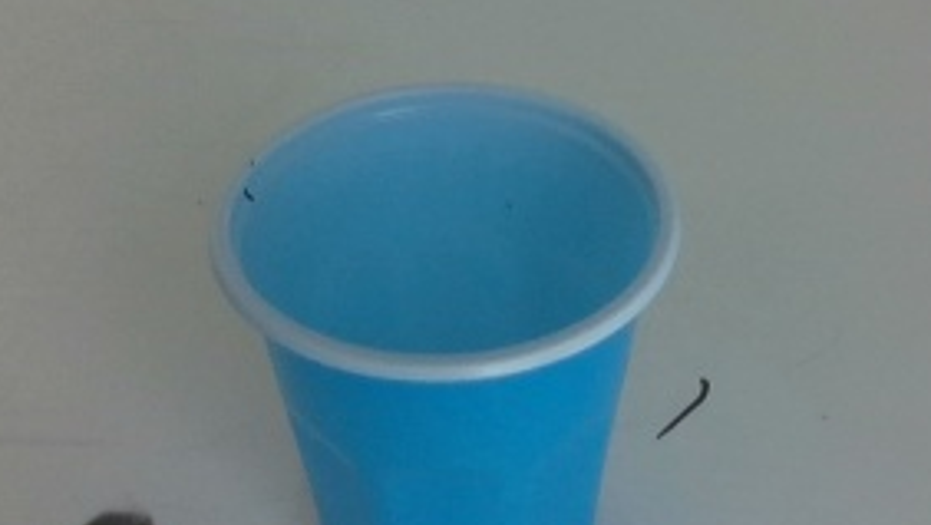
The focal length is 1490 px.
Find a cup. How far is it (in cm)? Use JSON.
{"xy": [444, 249], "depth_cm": 27.8}
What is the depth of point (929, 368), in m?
0.322
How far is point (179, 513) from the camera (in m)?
0.286
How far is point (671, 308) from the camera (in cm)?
33.4
